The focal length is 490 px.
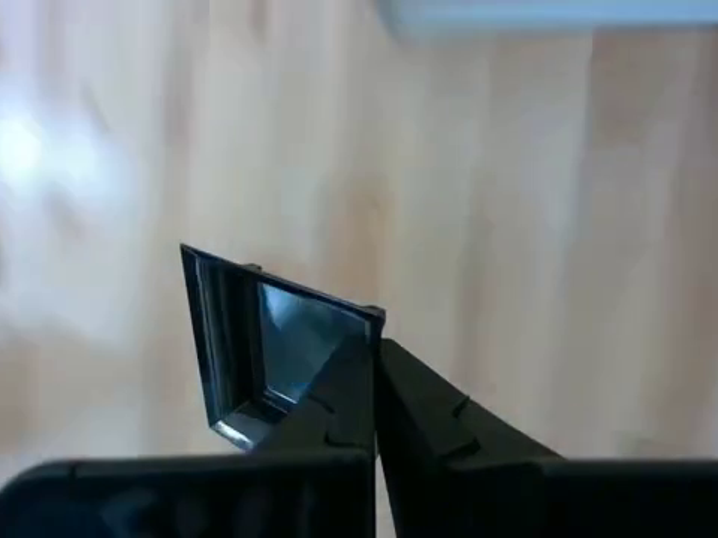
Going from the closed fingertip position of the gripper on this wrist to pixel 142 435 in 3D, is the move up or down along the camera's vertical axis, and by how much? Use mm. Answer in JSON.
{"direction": "down", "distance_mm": 100}

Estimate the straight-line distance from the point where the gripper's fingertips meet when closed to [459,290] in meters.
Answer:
0.168

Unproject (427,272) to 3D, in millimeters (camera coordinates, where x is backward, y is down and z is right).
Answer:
(-274, 2, 38)

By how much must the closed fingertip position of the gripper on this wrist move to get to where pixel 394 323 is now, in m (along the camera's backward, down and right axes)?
(-0.172, 0.012, 0.016)

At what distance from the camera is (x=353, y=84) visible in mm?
274

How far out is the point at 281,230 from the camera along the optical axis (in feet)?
0.965

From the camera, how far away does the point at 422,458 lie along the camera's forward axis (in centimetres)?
6.7

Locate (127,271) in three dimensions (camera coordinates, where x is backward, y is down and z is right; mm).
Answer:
(-328, 2, -161)

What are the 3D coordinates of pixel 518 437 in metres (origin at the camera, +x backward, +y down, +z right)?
(-0.065, 0.022, 0.021)

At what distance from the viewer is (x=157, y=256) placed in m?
0.320

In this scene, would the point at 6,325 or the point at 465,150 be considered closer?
the point at 465,150

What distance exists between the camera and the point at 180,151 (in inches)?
12.10

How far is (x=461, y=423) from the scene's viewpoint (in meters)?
0.068

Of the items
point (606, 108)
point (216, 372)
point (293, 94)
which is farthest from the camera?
point (293, 94)

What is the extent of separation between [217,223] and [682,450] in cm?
28.6

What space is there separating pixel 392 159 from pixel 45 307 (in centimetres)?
28.2

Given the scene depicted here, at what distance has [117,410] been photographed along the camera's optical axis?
13.48 inches

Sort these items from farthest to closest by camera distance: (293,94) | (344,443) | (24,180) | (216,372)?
(24,180), (293,94), (216,372), (344,443)

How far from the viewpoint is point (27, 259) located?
35.1cm

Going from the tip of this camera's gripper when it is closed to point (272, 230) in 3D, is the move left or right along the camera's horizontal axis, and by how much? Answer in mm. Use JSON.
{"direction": "left", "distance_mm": 57}

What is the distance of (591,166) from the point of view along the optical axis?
0.246m

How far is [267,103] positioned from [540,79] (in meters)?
0.152

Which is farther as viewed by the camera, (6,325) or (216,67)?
(6,325)

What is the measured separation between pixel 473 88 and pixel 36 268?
33.0 centimetres

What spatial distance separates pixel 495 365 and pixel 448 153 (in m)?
0.118

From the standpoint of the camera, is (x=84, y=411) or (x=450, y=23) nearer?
(x=450, y=23)
